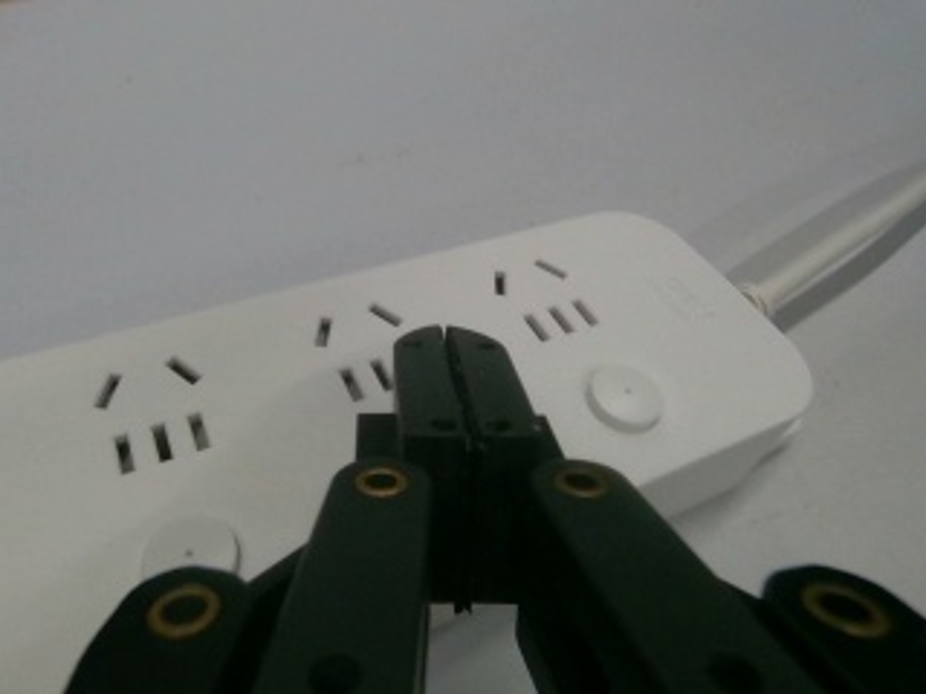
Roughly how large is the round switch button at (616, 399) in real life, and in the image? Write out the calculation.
Physical size ≈ 1.5 cm
Opposite edges: (588, 399), (661, 399)
Apparent size = 661 - 588 = 73 px
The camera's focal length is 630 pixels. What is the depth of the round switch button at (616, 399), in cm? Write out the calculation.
Distance = focal length · physical size / apparent size = 630 · 1.5 / 73 = 12.9 cm
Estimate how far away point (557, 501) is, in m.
0.069
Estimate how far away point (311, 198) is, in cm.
20.6
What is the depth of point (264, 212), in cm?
20.0
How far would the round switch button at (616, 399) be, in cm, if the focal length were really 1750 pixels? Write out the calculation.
Distance = focal length · physical size / apparent size = 1750 · 1.5 / 73 = 36.0 cm
